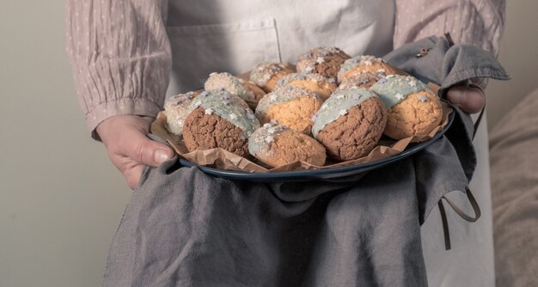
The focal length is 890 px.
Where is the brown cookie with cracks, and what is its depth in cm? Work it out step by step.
Location: (355, 131)
Endpoints: (327, 152), (384, 107)
Size in the image = √((384 − 327)² + (152 − 107)²) = 73 px
Physical size ≈ 7.5 cm
Depth = focal length × physical size ÷ size in the image = 890 × 7.5 ÷ 73 = 91.4 cm
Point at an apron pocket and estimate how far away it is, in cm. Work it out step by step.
Location: (219, 51)
Endpoints: (173, 63), (277, 35)
Size in the image = √((277 − 173)² + (63 − 35)²) = 108 px
Physical size ≈ 14.9 cm
Depth = focal length × physical size ÷ size in the image = 890 × 14.9 ÷ 108 = 122.8 cm
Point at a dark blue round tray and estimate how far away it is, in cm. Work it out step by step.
Location: (321, 172)
Endpoints: (182, 164), (448, 128)
Size in the image = √((448 − 182)² + (164 − 128)²) = 268 px
Physical size ≈ 26.4 cm
Depth = focal length × physical size ÷ size in the image = 890 × 26.4 ÷ 268 = 87.7 cm
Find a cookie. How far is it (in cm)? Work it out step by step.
Location: (219, 123)
Endpoints: (185, 120), (259, 126)
Size in the image = √((259 − 185)² + (126 − 120)²) = 74 px
Physical size ≈ 7.9 cm
Depth = focal length × physical size ÷ size in the image = 890 × 7.9 ÷ 74 = 95.0 cm
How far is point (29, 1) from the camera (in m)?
1.43
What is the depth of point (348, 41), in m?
1.23
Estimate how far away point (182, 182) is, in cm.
90.0
